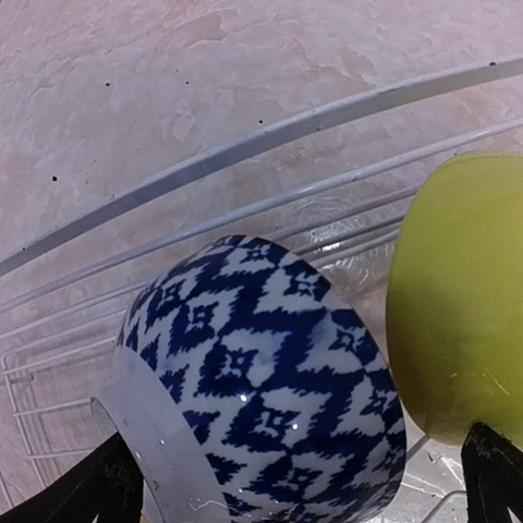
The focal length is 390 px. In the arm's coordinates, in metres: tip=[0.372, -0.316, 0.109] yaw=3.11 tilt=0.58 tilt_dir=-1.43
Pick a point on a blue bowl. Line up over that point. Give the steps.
Blue bowl: pixel (263, 381)
Spot straight below the gripper: (301, 452)
Gap right in the picture: about -0.007 m
Gap up in the picture: about 0.023 m
Picture right, in the arm's axes = (cos(yaw), sin(yaw)) = (cos(3.11), sin(3.11)) = (-1.000, 0.032)
Picture up, in the arm's axes = (-sin(yaw), cos(yaw)) = (-0.032, -1.000)
Move = gap right * picture right + gap up * picture up = -0.007 * (-1.000, 0.032) + 0.023 * (-0.032, -1.000) = (0.006, -0.023) m
Goal = tip + move = (0.372, -0.316) + (0.006, -0.023) = (0.378, -0.339) m
Distance to move = sqrt(0.006^2 + (-0.023)^2) = 0.024 m
Lined up before the move (within 0.02 m)? 0.024 >= 0.02, so no
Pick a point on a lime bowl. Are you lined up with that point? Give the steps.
Lime bowl: pixel (513, 294)
Spot straight below the gripper: (301, 452)
Gap right in the picture: about 0.053 m
Gap up in the picture: about 0.040 m
Picture right, in the arm's axes = (cos(yaw), sin(yaw)) = (cos(3.11), sin(3.11)) = (-1.000, 0.032)
Picture up, in the arm's axes = (-sin(yaw), cos(yaw)) = (-0.032, -1.000)
Move = gap right * picture right + gap up * picture up = 0.053 * (-1.000, 0.032) + 0.040 * (-0.032, -1.000) = (-0.054, -0.038) m
Goal = tip + move = (0.372, -0.316) + (-0.054, -0.038) = (0.318, -0.354) m
Distance to move = sqrt((-0.054)^2 + (-0.038)^2) = 0.066 m
Lined up (within 0.02 m)? 0.066 >= 0.02, so no
